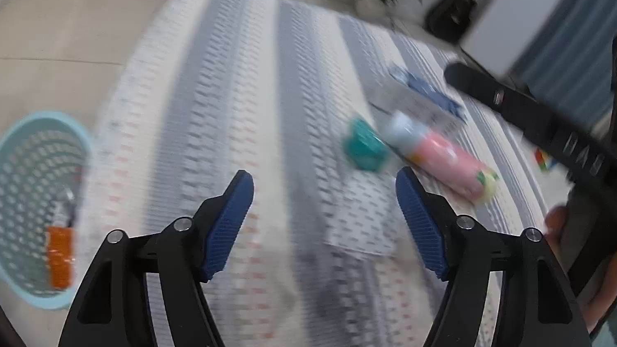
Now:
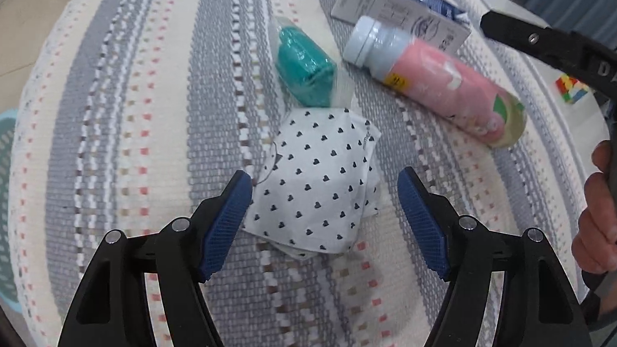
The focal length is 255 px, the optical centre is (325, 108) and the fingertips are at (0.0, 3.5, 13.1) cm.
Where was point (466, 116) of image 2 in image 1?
[458, 182]
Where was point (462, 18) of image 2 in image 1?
[463, 114]
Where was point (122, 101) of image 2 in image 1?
[225, 146]
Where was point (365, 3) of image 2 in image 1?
[397, 99]
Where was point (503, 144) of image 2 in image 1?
[482, 201]
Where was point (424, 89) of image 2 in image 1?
[432, 164]
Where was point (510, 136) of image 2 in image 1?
[487, 196]
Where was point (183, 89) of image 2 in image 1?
[275, 146]
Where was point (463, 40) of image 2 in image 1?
[461, 128]
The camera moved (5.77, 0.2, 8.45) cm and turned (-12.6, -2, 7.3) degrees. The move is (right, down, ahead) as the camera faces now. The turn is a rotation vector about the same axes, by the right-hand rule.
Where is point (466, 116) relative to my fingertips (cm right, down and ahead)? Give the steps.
Match in image 1: (458, 182)
Lens distortion: too large to triangulate
Depth: about 18.5 cm
Right of the camera: about 11.5 cm
Down from the camera: about 0.6 cm
From the fingertips = (right, down, depth) - fingertips = (11.5, 0.6, 18.5) - (0.0, 3.5, 13.1) = (11.5, -2.9, 5.4) cm
Between the fingers? no
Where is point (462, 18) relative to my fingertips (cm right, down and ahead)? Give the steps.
Match in image 1: (463, 114)
Lens distortion: too large to triangulate
Depth: about 22.2 cm
Right of the camera: about 14.0 cm
Down from the camera: about -9.3 cm
From the fingertips = (right, down, depth) - fingertips = (14.0, -9.3, 22.2) - (0.0, 3.5, 13.1) = (14.0, -12.8, 9.1) cm
Between the fingers? no
